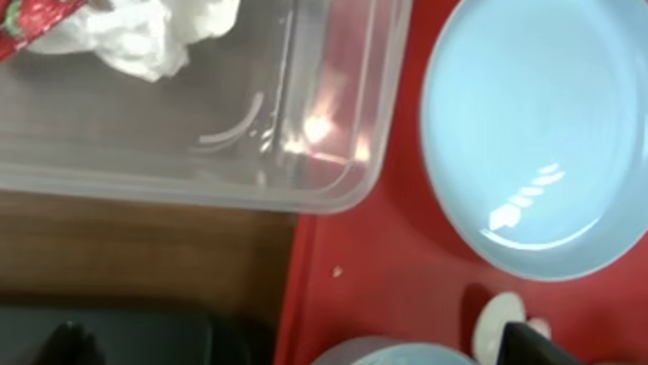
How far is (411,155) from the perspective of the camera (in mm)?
314

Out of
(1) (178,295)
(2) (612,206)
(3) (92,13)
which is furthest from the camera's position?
(2) (612,206)

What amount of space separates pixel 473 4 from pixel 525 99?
0.07m

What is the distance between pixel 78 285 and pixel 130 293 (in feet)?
0.08

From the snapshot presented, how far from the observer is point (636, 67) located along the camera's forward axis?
0.36 meters

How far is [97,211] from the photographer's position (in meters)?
0.26

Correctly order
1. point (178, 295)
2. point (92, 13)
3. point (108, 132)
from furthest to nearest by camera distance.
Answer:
point (178, 295), point (108, 132), point (92, 13)

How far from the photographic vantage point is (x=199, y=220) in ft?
0.92

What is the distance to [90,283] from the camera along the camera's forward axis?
0.27 metres

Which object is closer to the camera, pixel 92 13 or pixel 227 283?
pixel 92 13

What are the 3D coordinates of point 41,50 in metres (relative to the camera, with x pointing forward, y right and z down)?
(0.228, -0.117, -0.055)

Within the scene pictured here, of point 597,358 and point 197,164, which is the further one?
point 597,358

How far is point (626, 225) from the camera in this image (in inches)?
14.21

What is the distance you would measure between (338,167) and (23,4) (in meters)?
0.14

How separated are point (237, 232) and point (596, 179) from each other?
0.23m

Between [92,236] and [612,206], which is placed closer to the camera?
[92,236]

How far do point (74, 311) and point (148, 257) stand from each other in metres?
0.04

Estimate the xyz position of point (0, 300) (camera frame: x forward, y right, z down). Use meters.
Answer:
(0.252, -0.146, 0.053)

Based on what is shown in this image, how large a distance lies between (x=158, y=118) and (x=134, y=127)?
0.039ft

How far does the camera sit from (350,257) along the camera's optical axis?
1.007ft

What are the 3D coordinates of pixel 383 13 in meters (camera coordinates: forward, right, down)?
(0.197, 0.021, -0.059)

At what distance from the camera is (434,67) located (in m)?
0.31

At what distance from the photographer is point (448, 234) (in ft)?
1.07
